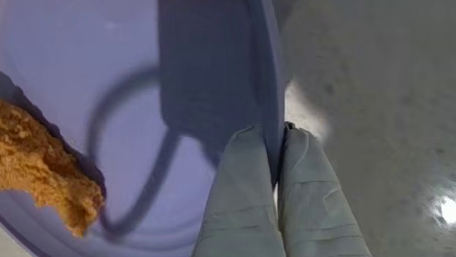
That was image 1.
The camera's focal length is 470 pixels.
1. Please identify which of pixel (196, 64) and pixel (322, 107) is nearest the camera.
pixel (196, 64)
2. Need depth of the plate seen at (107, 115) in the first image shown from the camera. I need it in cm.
20
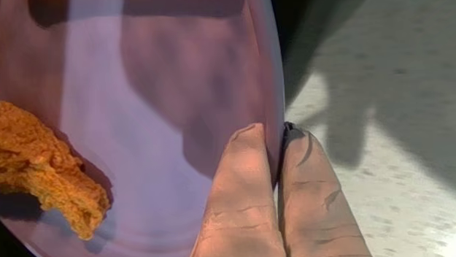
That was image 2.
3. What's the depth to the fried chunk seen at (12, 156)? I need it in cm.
19
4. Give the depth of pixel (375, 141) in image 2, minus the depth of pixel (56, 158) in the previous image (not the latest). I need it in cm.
3
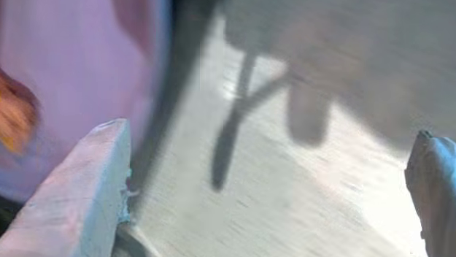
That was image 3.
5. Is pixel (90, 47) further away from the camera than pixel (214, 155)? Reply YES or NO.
NO
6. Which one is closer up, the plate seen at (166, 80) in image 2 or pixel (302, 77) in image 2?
plate seen at (166, 80) in image 2
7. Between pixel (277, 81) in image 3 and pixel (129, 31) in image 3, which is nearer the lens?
pixel (129, 31) in image 3
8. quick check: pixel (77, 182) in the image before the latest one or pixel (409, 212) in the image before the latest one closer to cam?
pixel (77, 182) in the image before the latest one
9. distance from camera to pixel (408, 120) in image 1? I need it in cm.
19
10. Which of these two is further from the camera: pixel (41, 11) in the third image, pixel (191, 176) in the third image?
pixel (191, 176) in the third image
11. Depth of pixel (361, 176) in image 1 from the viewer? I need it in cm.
21
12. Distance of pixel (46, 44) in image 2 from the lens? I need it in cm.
21
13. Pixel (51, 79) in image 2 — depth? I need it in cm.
22
